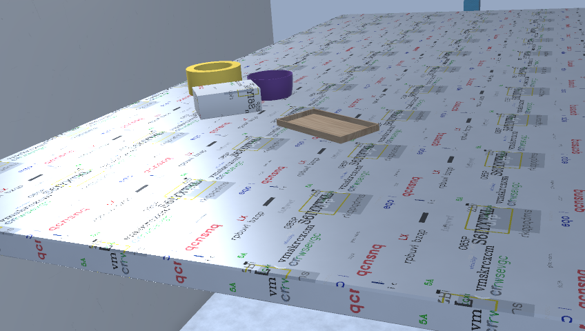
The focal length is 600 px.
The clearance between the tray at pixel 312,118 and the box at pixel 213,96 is 88 millimetres.
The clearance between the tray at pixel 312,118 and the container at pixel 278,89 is 126 millimetres.
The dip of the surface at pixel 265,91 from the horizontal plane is 83°.
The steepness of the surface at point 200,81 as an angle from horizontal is 90°.
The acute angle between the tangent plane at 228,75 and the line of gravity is 0°.
